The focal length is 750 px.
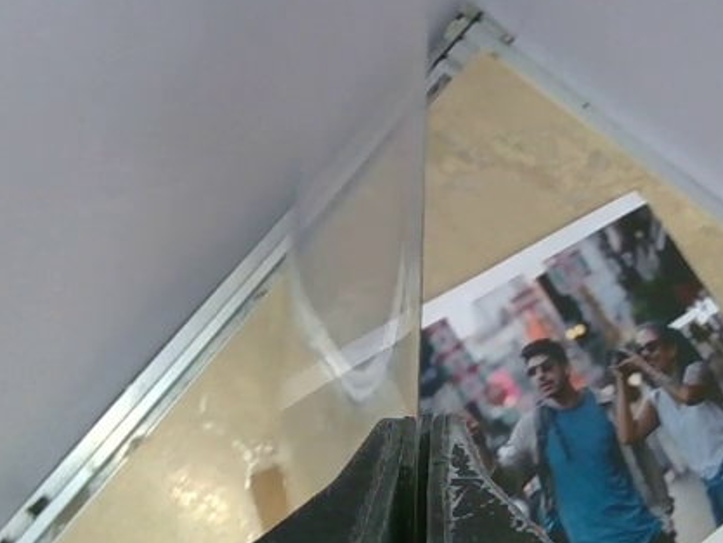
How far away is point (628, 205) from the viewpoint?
66.4cm

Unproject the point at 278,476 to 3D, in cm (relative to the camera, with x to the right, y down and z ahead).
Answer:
(-5.9, 15.0, 55.1)

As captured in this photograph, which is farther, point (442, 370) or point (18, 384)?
point (442, 370)

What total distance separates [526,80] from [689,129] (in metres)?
0.159

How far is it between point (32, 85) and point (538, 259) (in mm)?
440

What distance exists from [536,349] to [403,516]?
52.7 centimetres

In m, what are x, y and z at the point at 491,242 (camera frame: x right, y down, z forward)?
(0.113, -0.025, 0.637)

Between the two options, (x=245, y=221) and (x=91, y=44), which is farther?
(x=245, y=221)

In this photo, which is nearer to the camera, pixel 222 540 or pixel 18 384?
pixel 18 384

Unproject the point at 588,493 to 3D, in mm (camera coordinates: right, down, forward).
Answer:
(180, 177, 568)

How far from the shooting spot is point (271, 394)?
22.56 inches

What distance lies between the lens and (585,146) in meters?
0.683

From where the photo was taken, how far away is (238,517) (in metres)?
0.538

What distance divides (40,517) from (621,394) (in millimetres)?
444

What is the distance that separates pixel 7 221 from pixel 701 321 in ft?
1.783

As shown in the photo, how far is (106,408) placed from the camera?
56.3 centimetres

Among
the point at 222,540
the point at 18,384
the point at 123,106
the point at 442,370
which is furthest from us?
the point at 442,370

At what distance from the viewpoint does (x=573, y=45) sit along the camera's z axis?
0.679 meters

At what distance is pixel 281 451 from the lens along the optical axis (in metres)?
0.559

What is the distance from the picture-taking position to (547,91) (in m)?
0.699

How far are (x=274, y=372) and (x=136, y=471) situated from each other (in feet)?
0.387

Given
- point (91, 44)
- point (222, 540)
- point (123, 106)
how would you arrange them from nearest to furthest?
point (91, 44) < point (123, 106) < point (222, 540)

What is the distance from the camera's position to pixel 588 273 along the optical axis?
0.636 meters
